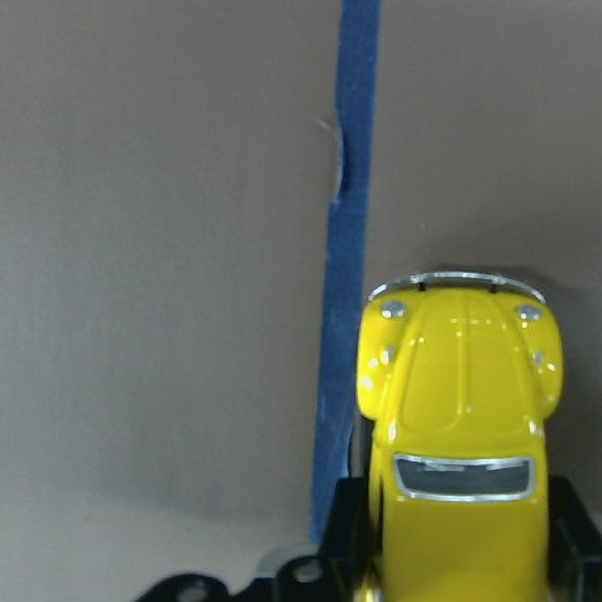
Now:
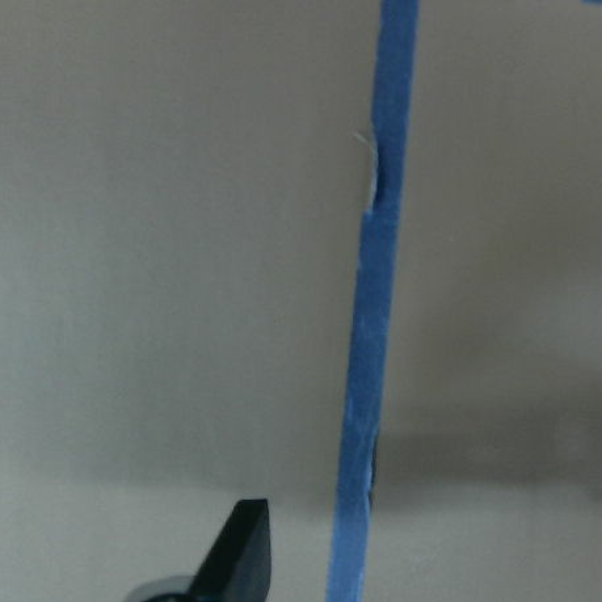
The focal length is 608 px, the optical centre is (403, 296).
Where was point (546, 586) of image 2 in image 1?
hidden
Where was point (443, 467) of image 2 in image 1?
hidden
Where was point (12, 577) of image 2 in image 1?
out of view
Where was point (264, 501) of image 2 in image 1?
on the gripper
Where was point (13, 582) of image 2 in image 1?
out of view
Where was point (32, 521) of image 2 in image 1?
out of view
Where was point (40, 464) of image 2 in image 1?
out of view
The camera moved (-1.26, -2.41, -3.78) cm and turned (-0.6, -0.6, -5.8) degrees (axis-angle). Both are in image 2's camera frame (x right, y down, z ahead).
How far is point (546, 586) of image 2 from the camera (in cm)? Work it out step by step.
In image 1: hidden, so can't triangulate
Estimated depth ~ 19.6 cm
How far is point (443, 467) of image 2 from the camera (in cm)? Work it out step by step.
In image 1: hidden, so can't triangulate
Estimated depth ~ 19.0 cm
